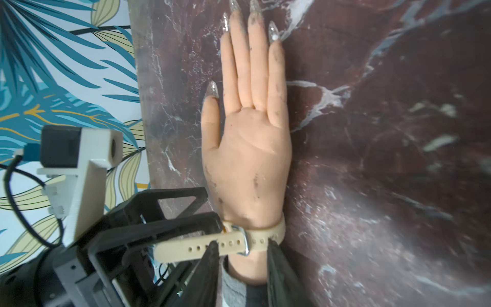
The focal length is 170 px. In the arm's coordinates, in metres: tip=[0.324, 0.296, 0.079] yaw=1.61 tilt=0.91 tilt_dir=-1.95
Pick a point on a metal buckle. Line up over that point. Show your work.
Metal buckle: pixel (246, 243)
Spot straight below the gripper: (306, 211)
Error right in the picture ≈ -0.015 m
Error up in the picture ≈ -0.012 m
Picture right, in the arm's axes = (cos(yaw), sin(yaw)) = (cos(1.61), sin(1.61)) = (-0.039, 0.999)
Picture up, in the arm's axes = (-sin(yaw), cos(yaw)) = (-0.999, -0.039)
Move = error right · picture right + error up · picture up = -0.015 · (-0.039, 0.999) + (-0.012) · (-0.999, -0.039) = (0.013, -0.015) m
New position = tip + move = (0.324, 0.296) + (0.013, -0.015) = (0.337, 0.281) m
Length of the move = √(0.013² + (-0.015)²) = 0.01985 m
Already lined up (within 0.02 m)? 0.01985 < 0.02, so yes
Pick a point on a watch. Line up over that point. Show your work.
Watch: pixel (261, 235)
Spot straight below the gripper: (306, 211)
Error right in the picture ≈ -0.011 m
Error up in the picture ≈ -0.010 m
Picture right, in the arm's axes = (cos(yaw), sin(yaw)) = (cos(1.61), sin(1.61)) = (-0.039, 0.999)
Picture up, in the arm's axes = (-sin(yaw), cos(yaw)) = (-0.999, -0.039)
Move = error right · picture right + error up · picture up = -0.011 · (-0.039, 0.999) + (-0.010) · (-0.999, -0.039) = (0.010, -0.011) m
New position = tip + move = (0.324, 0.296) + (0.010, -0.011) = (0.334, 0.285) m
Length of the move = √(0.010² + (-0.011)²) = 0.015 m
Already lined up (within 0.02 m)? 0.015 < 0.02, so yes
